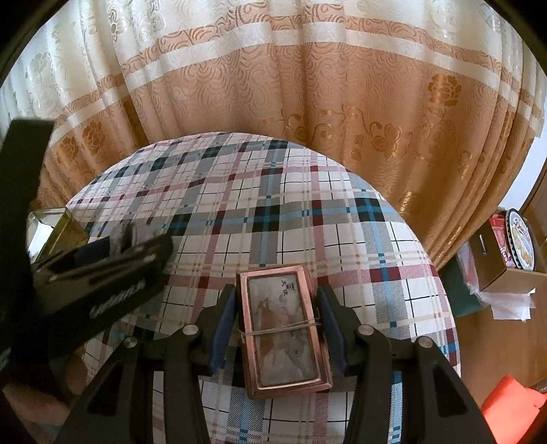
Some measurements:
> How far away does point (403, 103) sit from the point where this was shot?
0.277 m
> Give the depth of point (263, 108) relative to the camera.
0.258 m
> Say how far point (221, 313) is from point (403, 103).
0.426 m
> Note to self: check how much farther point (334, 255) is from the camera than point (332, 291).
0.027 m
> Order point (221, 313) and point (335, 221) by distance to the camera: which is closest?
Point (221, 313)
